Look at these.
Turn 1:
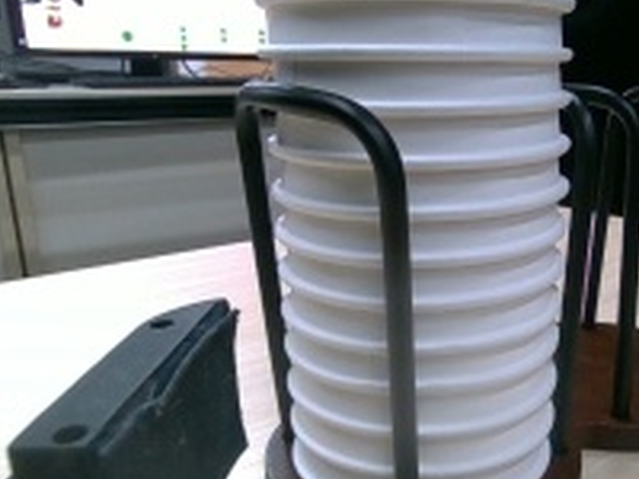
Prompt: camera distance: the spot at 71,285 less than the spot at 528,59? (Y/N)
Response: N

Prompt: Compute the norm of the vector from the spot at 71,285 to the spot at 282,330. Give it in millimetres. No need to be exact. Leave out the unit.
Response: 287

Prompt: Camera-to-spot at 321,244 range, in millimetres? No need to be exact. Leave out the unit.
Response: 183

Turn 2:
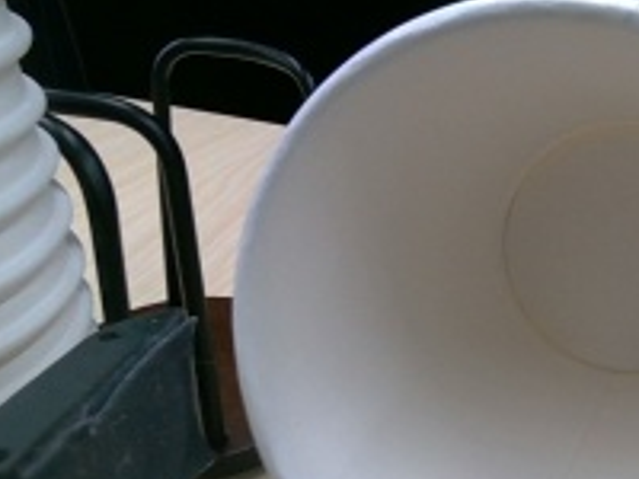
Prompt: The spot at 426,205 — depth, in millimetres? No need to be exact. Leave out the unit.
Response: 115

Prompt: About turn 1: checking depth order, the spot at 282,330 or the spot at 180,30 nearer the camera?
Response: spot at 282,330

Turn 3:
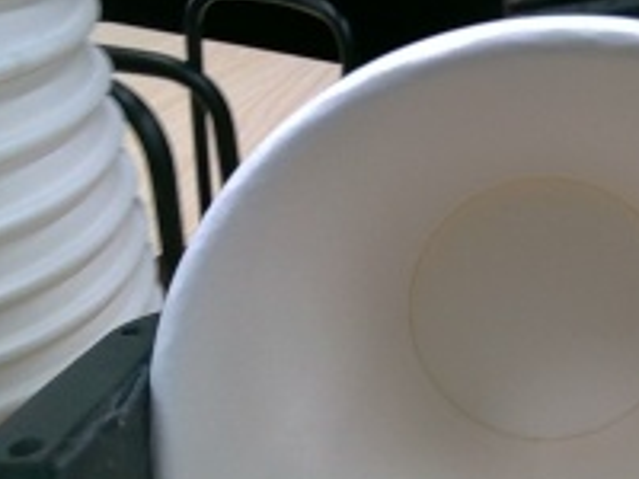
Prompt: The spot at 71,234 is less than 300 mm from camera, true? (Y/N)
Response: Y

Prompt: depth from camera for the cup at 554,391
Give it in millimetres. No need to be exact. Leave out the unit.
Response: 125

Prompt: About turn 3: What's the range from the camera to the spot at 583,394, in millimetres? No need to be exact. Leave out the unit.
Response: 122

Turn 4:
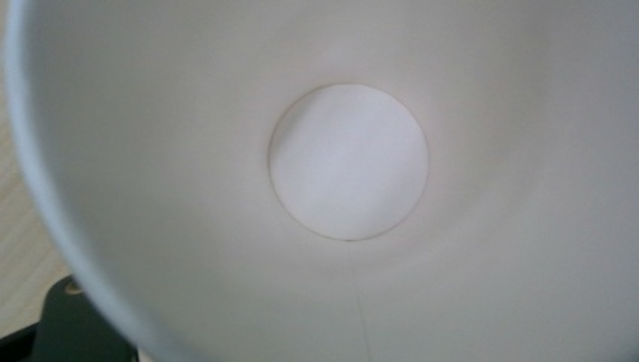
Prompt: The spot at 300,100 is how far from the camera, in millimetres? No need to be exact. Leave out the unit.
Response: 109

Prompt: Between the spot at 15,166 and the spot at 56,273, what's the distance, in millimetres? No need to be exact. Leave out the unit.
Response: 46

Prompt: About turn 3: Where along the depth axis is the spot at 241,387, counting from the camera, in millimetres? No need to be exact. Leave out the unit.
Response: 85

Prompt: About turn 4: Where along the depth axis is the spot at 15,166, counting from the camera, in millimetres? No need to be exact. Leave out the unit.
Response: 127

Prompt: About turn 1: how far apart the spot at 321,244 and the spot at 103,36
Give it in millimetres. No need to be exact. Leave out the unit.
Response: 1666

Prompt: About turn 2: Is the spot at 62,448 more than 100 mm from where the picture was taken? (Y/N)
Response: N

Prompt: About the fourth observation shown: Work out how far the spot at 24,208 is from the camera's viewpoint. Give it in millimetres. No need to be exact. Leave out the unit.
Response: 125

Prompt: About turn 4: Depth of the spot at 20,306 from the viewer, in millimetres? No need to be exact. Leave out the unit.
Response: 120

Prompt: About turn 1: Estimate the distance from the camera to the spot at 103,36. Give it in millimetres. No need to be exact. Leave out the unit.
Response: 1710

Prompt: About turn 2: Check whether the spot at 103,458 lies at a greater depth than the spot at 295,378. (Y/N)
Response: N

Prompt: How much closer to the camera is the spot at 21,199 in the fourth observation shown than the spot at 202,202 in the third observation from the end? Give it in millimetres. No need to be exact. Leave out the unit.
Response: 325

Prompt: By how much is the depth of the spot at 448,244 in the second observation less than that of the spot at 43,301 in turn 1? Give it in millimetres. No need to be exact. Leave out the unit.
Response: 320

